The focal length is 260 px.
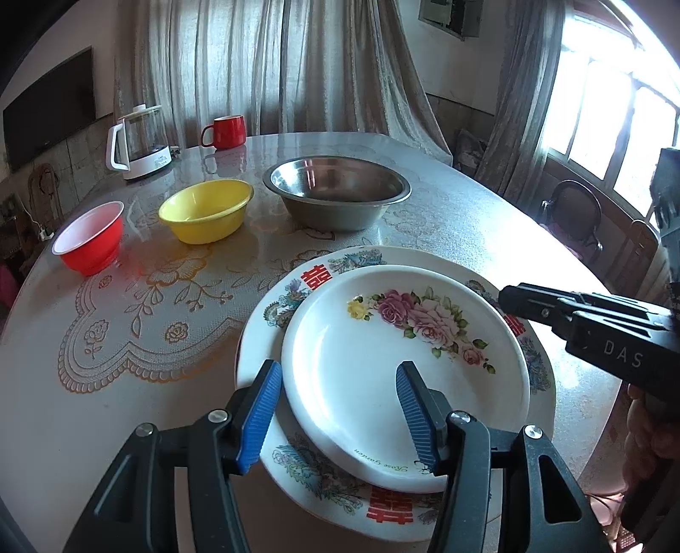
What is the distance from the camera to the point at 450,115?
1975 mm

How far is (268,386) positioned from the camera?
100mm

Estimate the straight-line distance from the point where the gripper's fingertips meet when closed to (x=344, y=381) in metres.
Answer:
0.022

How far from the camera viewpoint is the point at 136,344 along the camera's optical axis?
16.4 centimetres

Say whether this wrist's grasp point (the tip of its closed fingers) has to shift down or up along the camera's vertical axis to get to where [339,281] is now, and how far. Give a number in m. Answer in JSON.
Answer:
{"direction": "up", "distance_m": 0.045}

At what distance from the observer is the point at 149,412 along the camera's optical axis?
5.11 inches

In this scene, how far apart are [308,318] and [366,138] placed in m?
0.756

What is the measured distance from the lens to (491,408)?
131 millimetres

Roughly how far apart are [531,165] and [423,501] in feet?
8.180

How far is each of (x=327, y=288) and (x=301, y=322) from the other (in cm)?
3.2

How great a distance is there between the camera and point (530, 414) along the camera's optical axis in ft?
0.373

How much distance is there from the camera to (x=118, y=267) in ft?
0.738

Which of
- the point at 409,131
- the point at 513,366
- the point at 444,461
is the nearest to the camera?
the point at 444,461

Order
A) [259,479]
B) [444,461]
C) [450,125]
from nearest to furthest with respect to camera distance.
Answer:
1. [444,461]
2. [259,479]
3. [450,125]

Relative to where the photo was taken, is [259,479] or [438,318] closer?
[259,479]

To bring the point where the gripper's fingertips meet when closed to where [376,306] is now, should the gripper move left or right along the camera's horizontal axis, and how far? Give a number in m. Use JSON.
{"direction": "right", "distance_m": 0.027}

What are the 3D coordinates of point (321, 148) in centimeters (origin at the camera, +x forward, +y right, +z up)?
(56.7, -4.1, 36.5)

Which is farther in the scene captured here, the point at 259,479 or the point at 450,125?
the point at 450,125

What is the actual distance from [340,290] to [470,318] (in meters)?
0.096

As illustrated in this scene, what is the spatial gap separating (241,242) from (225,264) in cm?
3.8

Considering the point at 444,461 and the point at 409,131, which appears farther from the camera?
the point at 409,131

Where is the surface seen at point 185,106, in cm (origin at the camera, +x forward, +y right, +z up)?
(112.7, -97.6, 122.4)

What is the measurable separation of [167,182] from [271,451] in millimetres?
530

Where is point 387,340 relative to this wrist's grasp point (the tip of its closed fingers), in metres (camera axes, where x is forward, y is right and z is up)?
(0.040, 0.033, 0.006)

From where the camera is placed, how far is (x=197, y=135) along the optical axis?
1305 mm

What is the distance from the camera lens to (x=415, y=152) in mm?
645

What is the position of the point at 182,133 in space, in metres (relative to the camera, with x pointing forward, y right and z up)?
(1.246, -1.029, 1.081)
